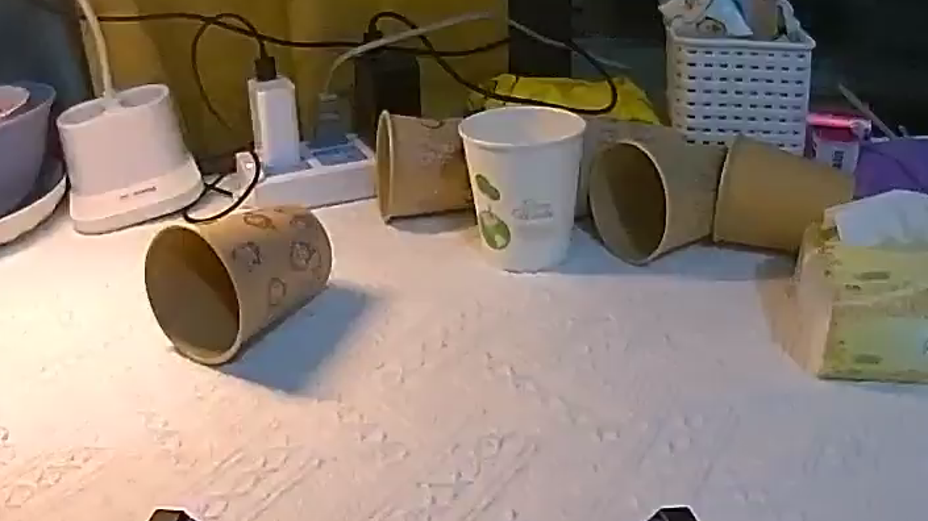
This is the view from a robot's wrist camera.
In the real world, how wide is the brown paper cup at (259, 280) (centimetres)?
6.2 cm

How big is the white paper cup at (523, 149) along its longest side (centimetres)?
9.8 cm

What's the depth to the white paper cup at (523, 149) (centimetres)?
42.2 cm

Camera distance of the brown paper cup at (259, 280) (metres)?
0.385 m

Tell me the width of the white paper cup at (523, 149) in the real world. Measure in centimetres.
5.9 cm

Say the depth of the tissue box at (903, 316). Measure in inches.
12.8 in

